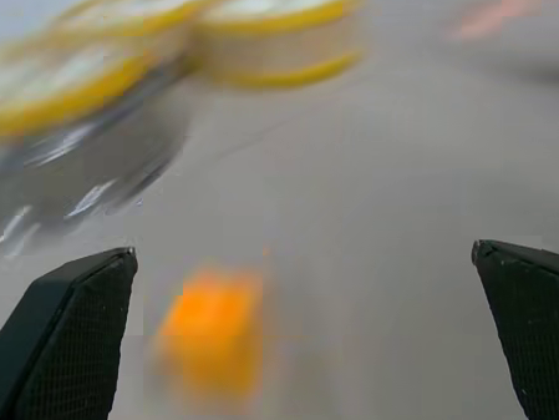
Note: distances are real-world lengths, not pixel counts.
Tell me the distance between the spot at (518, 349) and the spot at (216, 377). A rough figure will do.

about 13 centimeters

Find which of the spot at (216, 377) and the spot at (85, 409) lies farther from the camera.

the spot at (216, 377)

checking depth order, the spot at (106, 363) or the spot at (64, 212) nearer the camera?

the spot at (106, 363)

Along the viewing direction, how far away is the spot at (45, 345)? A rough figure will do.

about 6 centimeters

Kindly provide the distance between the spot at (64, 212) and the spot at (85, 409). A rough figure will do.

about 26 centimeters

